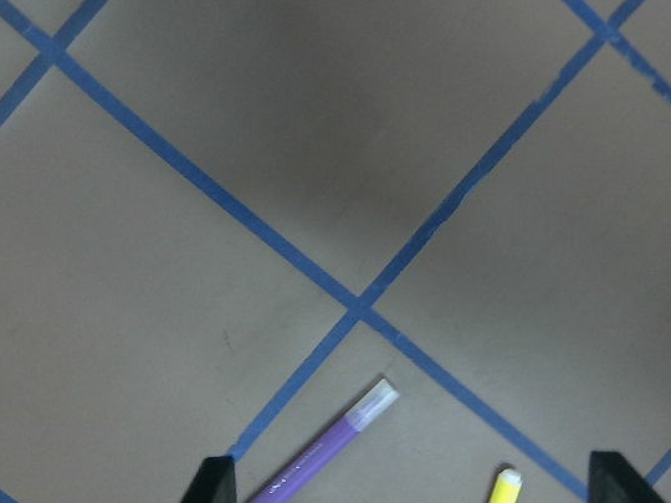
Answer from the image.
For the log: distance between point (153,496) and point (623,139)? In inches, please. 15 in.
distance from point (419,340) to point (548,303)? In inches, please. 4 in.
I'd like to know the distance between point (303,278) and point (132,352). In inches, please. 4 in.
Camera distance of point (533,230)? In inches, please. 14 in.
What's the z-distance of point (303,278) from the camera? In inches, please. 14 in.
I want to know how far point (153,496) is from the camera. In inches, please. 15 in.
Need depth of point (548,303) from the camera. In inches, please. 15 in.
